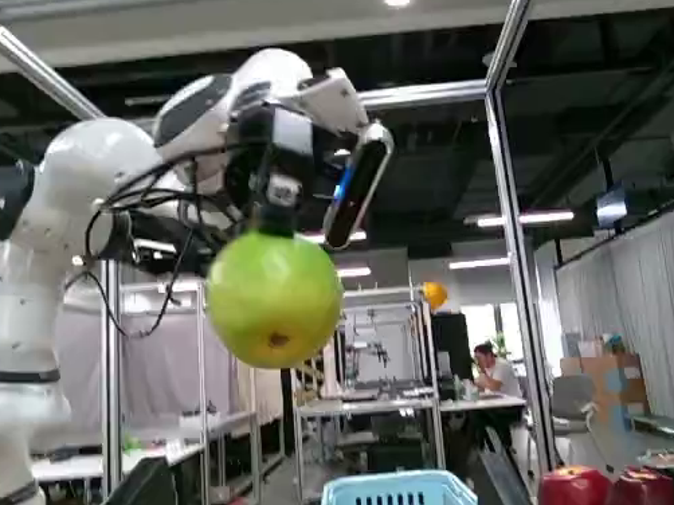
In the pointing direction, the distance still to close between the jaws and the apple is one hundred seventy-five millimetres.
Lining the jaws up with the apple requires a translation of forty-three millimetres left and nineteen millimetres up.
